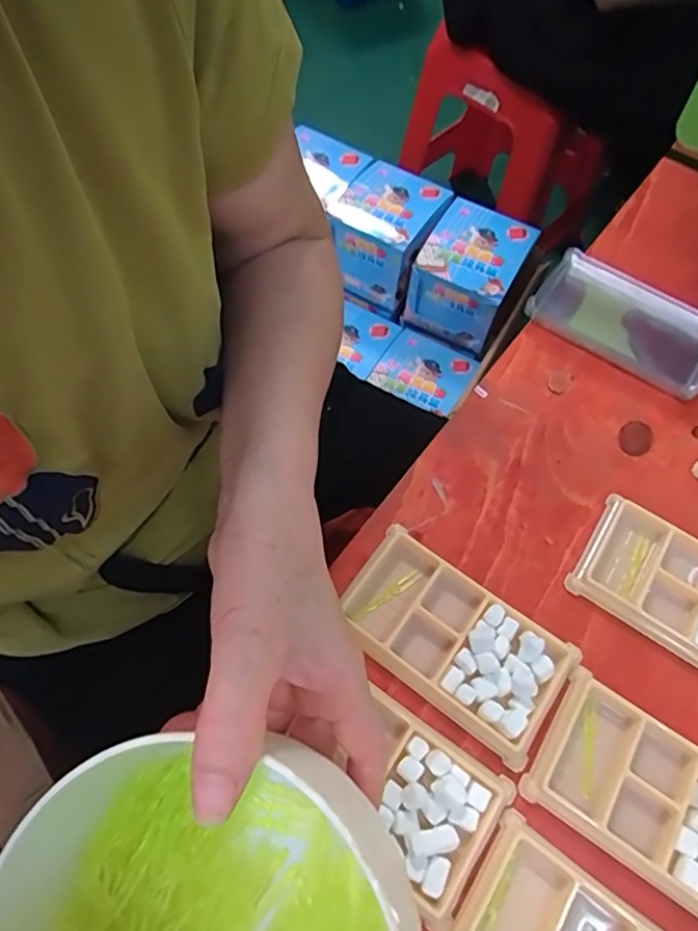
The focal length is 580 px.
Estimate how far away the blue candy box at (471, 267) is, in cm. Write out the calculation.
Opposite edges: (495, 210), (434, 336)
Physical span ≈ 22.2 cm
Span in the image = √((495 − 434)² + (336 − 210)²) = 140 px
Depth = focal length × physical span / span in the image = 580 × 22.2 / 140 = 92.0 cm
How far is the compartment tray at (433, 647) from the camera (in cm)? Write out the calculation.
Opposite edges: (355, 578), (548, 711)
Physical span ≈ 14.1 cm
Span in the image = √((548 − 355)² + (711 − 578)²) = 234 px
Depth = focal length × physical span / span in the image = 580 × 14.1 / 234 = 34.9 cm
